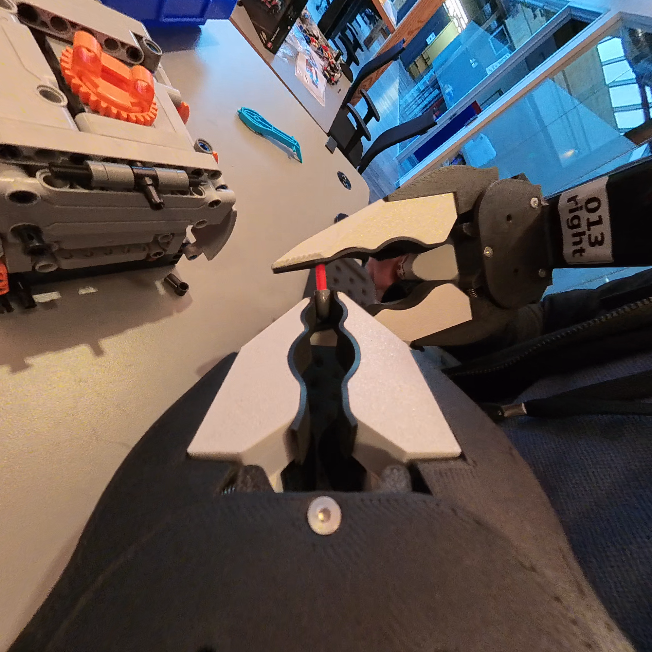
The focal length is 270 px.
Say the depth of the point at (57, 75). (in cm) Leave out the unit.
9.9

i need the depth for the point at (432, 40)
(in cm) Leave out the unit.
466.5

the depth at the point at (365, 322) in cm? Leave out the unit.
10.9

